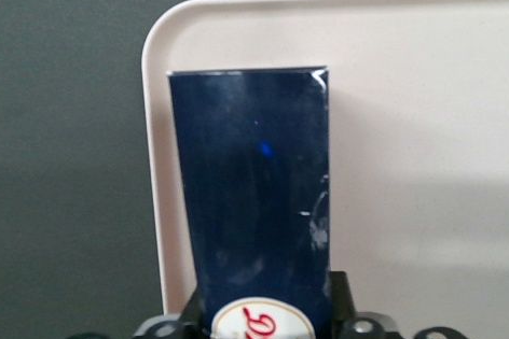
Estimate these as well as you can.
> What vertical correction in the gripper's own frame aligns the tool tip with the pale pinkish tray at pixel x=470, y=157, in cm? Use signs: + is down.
-4.0
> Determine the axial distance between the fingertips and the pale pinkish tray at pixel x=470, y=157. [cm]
6.2
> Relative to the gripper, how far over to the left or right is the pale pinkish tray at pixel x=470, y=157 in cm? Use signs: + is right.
+10.2
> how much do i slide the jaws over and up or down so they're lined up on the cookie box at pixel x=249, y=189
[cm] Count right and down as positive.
[-0.1, -5.1]
